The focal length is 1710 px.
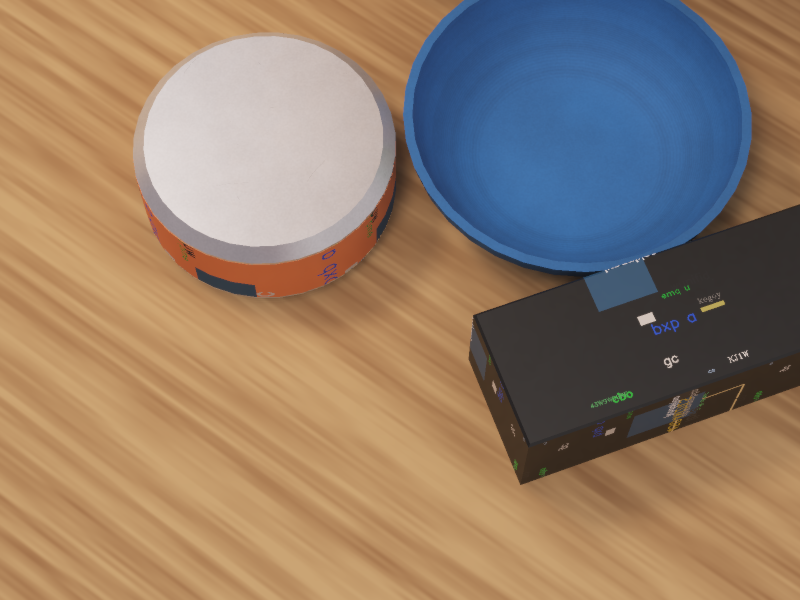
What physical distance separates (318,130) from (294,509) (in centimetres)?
12.1

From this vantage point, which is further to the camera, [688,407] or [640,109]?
[640,109]

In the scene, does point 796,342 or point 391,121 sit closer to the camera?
point 796,342

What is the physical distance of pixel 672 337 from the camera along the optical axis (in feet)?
1.700

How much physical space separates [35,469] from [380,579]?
11.5 cm

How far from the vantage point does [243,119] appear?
552 millimetres

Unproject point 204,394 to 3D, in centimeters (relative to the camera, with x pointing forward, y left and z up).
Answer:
(55.1, 6.3, -3.0)

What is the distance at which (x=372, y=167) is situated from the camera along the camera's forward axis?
54.5 centimetres

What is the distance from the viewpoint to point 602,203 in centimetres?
57.4

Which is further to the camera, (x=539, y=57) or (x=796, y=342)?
(x=539, y=57)

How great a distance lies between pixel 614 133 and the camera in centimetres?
58.5

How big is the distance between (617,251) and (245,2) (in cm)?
16.4

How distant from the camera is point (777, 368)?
0.524 meters

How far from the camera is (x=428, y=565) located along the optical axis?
1.734ft

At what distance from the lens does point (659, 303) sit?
0.523 metres

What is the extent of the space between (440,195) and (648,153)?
0.272ft

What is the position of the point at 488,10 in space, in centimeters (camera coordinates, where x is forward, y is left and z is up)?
(58.0, -3.0, 9.8)
